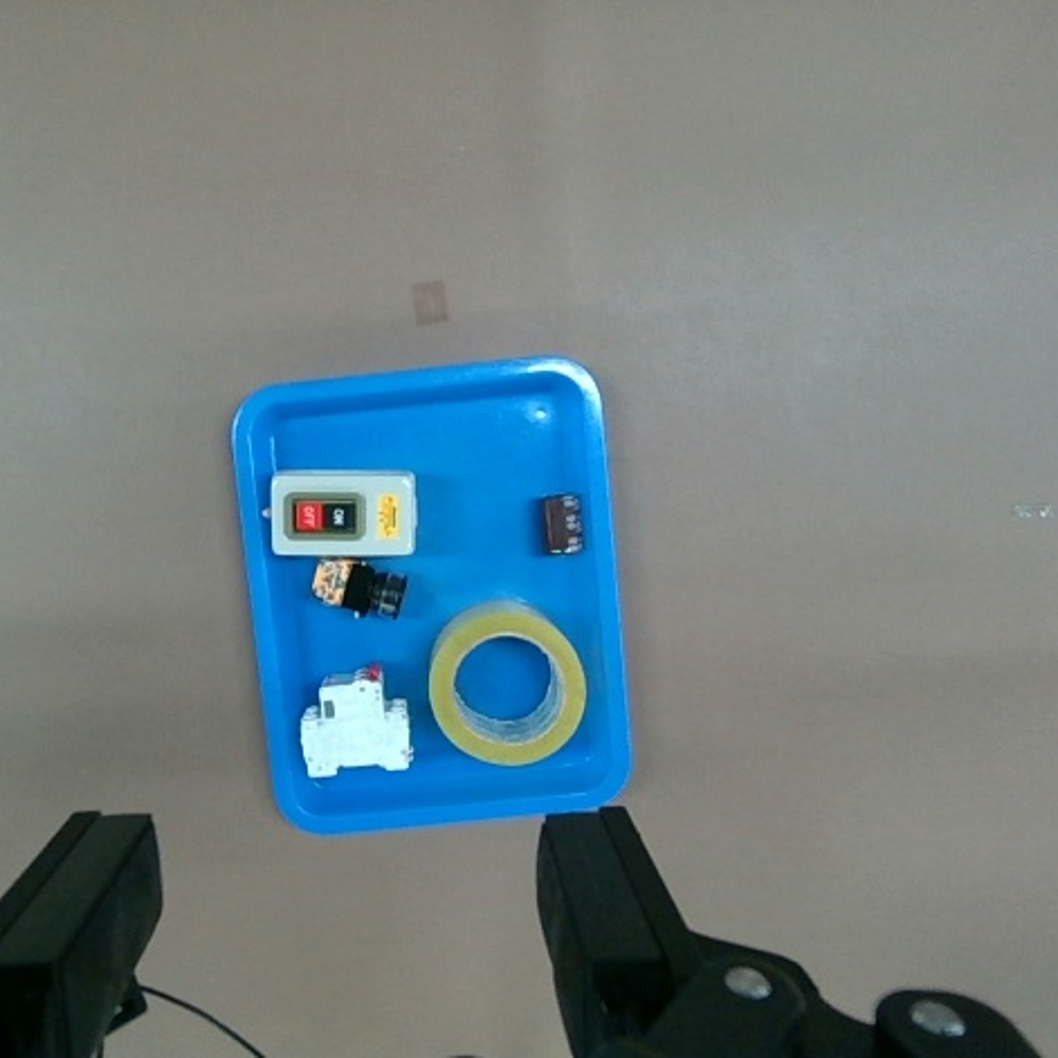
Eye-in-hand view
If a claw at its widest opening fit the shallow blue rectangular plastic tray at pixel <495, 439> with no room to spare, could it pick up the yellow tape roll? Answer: yes
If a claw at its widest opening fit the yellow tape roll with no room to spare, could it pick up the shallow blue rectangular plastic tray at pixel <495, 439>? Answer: no
